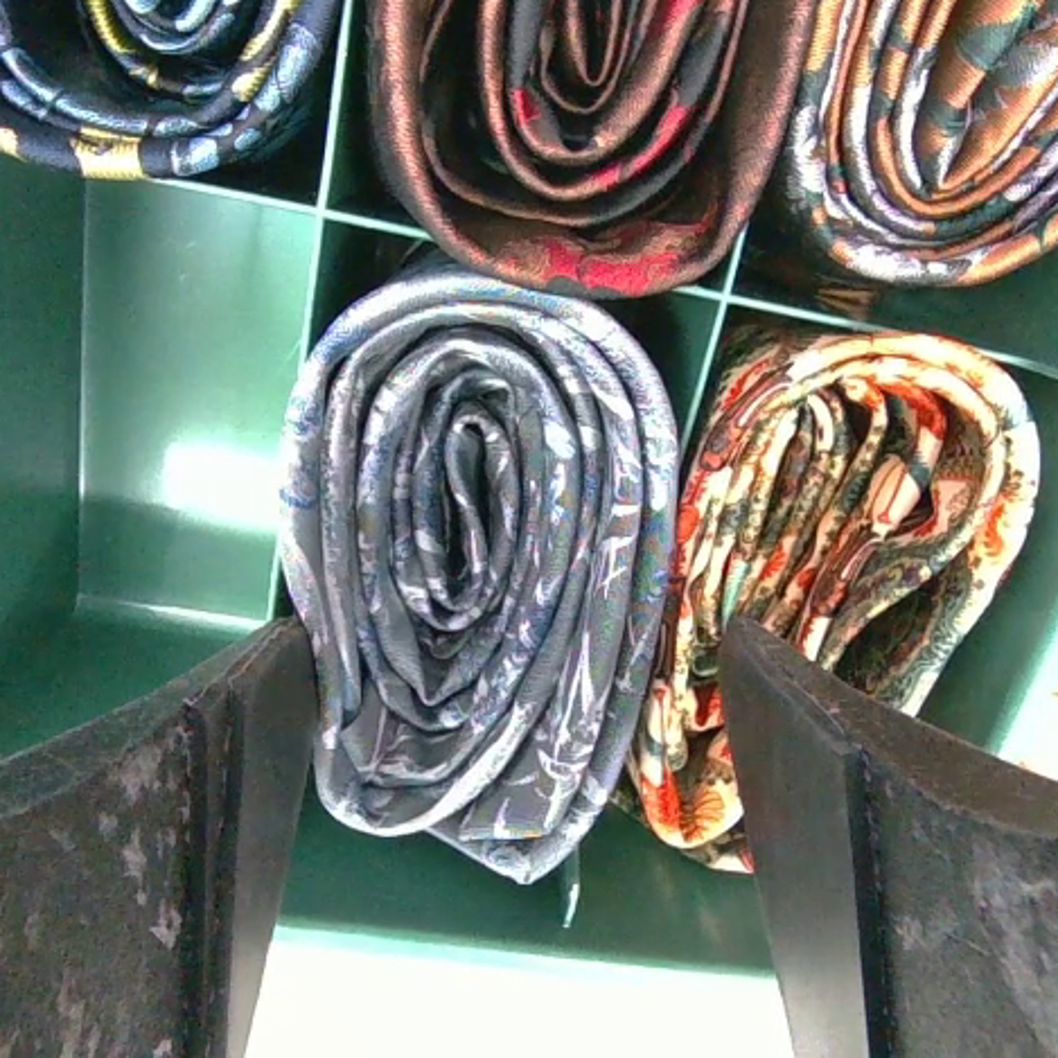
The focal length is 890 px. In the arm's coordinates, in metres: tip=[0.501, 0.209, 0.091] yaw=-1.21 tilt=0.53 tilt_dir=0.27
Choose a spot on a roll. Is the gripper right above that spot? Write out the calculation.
Roll: pixel (479, 499)
Going straight down, the gripper lands at: (513, 638)
Error right in the picture ≈ -0.005 m
Error up in the picture ≈ 0.021 m
Picture right, in the arm's axes = (cos(yaw), sin(yaw)) = (cos(-1.21), sin(-1.21)) = (0.353, -0.936)
Picture up, in the arm's axes = (-sin(yaw), cos(yaw)) = (0.936, 0.353)
Move = error right × picture right + error up × picture up = -0.005 × (0.353, -0.936) + 0.021 × (0.936, 0.353) = (0.018, 0.012) m
Target = tip + move = (0.501, 0.209) + (0.018, 0.012) = (0.519, 0.221) m
Length of the move = √(0.018² + 0.012²) = 0.022 m
Lined up (within 0.02 m)? 0.022 ≥ 0.02, so no
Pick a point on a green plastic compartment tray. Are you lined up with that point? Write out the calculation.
Green plastic compartment tray: pixel (57, 357)
Going straight down, the gripper lands at: (513, 638)
Error right in the picture ≈ -0.091 m
Error up in the picture ≈ 0.042 m
Picture right, in the arm's axes = (cos(yaw), sin(yaw)) = (cos(-1.21), sin(-1.21)) = (0.353, -0.936)
Picture up, in the arm's axes = (-sin(yaw), cos(yaw)) = (0.936, 0.353)
Move = error right × picture right + error up × picture up = -0.091 × (0.353, -0.936) + 0.042 × (0.936, 0.353) = (0.007, 0.100) m
Target = tip + move = (0.501, 0.209) + (0.007, 0.100) = (0.508, 0.309) m
Length of the move = √(0.007² + 0.100²) = 0.100 m
Lined up (within 0.02 m)? 0.100 ≥ 0.02, so no
